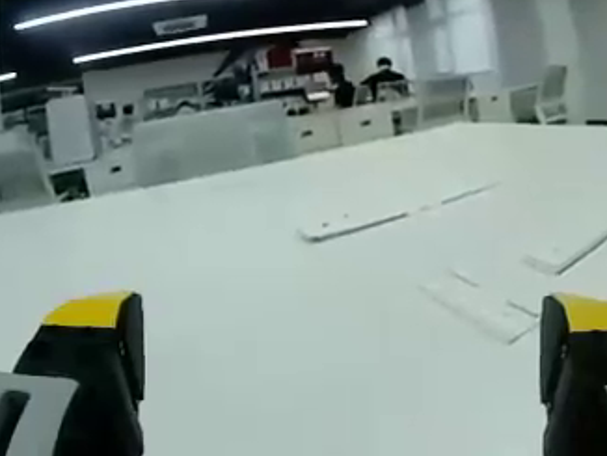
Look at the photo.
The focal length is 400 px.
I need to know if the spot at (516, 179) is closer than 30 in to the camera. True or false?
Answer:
true
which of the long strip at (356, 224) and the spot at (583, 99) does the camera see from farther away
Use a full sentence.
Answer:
Measured from the camera, the farther of the long strip at (356, 224) and the spot at (583, 99) is the spot at (583, 99).
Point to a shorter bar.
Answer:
(570, 248)
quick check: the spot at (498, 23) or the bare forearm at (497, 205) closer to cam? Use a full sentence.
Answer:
This image doesn't seem to have a bare forearm in it.
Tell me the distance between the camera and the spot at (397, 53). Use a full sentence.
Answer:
From the lens, the spot at (397, 53) is about 194.7 in away.
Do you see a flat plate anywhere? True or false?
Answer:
true
